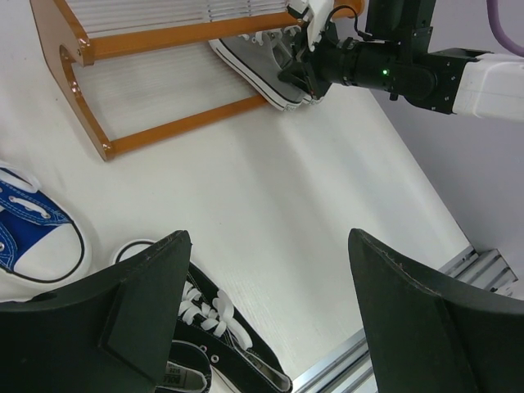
**Question:** If someone at the camera is told to take the rightmost of the two, which do they pick, the black shoe @ (188, 368) or the blue sneaker @ (44, 247)?
**Answer:** the black shoe

**Question:** To bring the black shoe @ (188, 368) toward the blue sneaker @ (44, 247), should the gripper drag it leftward in the image?
**Answer:** yes

